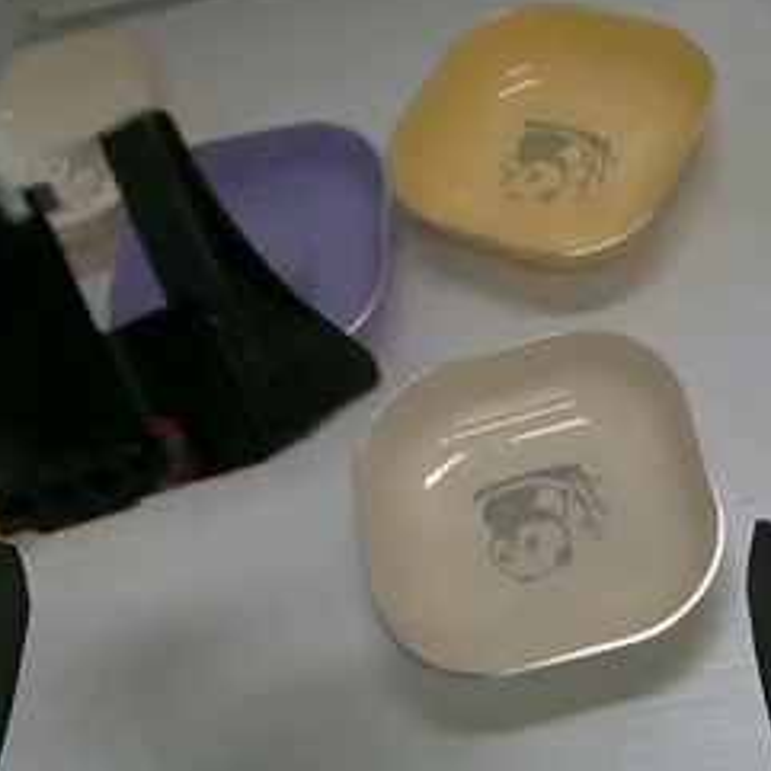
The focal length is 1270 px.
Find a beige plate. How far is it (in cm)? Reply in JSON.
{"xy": [539, 513], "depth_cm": 54.3}
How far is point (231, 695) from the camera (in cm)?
53.9
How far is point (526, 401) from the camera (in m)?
0.572
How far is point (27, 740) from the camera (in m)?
0.554
